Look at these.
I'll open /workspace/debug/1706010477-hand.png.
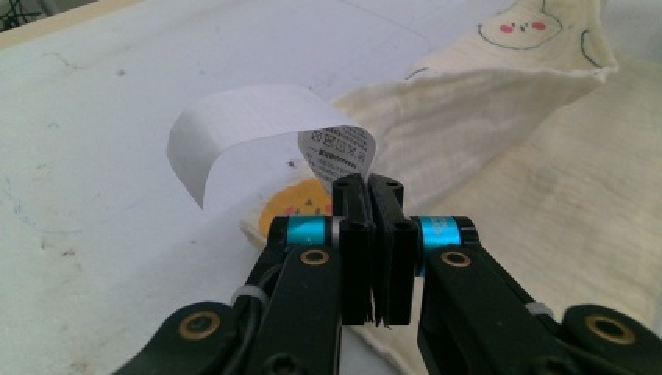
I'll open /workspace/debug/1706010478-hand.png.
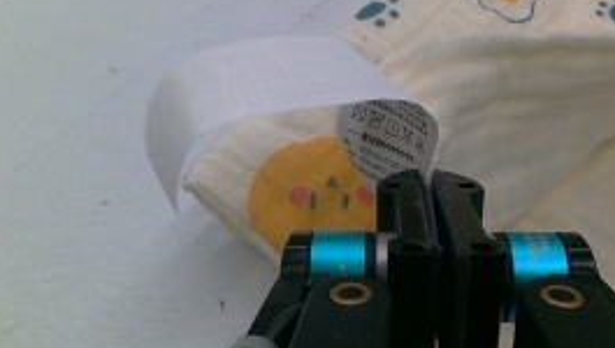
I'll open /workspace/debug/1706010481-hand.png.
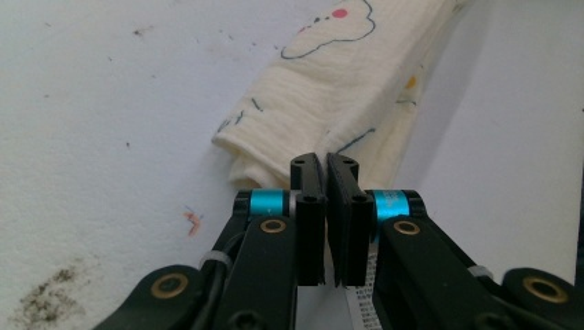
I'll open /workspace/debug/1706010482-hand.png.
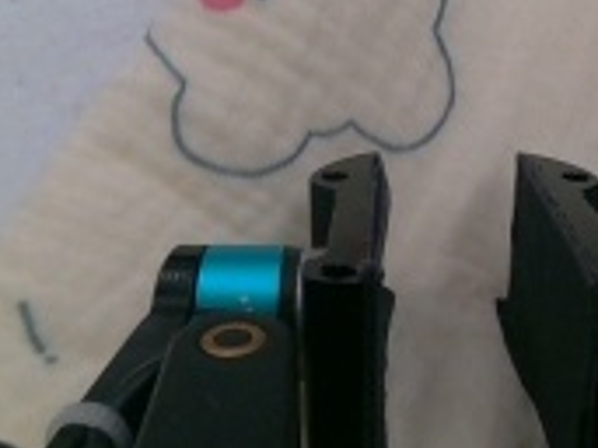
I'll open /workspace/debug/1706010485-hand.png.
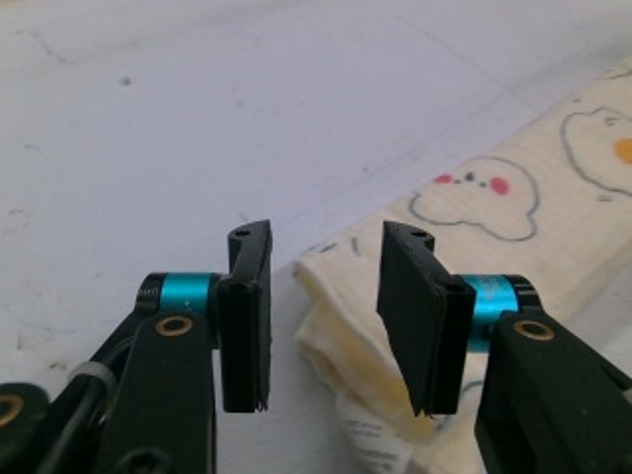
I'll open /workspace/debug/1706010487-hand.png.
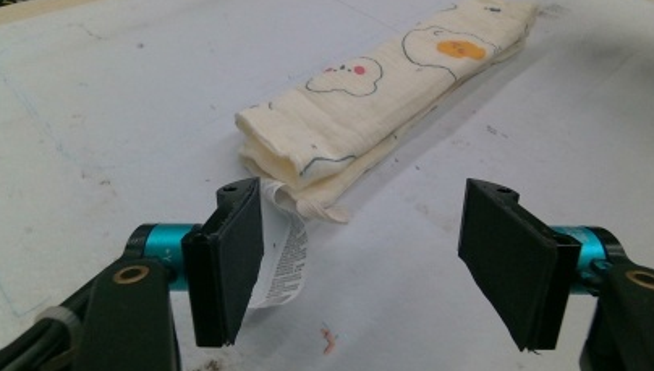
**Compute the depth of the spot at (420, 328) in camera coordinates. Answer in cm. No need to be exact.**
~16 cm.

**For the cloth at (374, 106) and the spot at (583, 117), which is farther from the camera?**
The spot at (583, 117).

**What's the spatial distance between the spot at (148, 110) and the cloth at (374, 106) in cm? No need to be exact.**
~15 cm.

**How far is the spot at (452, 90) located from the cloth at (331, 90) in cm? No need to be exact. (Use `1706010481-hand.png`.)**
~9 cm.

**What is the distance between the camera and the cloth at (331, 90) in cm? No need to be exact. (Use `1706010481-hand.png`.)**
~14 cm.

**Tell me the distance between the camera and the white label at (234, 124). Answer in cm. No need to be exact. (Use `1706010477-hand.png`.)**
~11 cm.

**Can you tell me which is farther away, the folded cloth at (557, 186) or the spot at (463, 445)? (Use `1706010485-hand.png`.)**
The folded cloth at (557, 186).

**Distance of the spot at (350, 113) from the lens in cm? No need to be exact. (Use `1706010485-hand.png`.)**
~23 cm.

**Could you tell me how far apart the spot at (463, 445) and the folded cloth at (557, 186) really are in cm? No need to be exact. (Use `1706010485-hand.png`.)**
~13 cm.

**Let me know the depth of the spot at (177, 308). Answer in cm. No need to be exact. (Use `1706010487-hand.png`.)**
~16 cm.

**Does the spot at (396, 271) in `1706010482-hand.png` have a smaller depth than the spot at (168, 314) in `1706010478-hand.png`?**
Yes.

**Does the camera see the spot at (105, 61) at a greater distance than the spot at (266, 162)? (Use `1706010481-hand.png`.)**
Yes.

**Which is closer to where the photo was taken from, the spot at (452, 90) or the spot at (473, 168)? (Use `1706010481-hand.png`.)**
The spot at (473, 168).

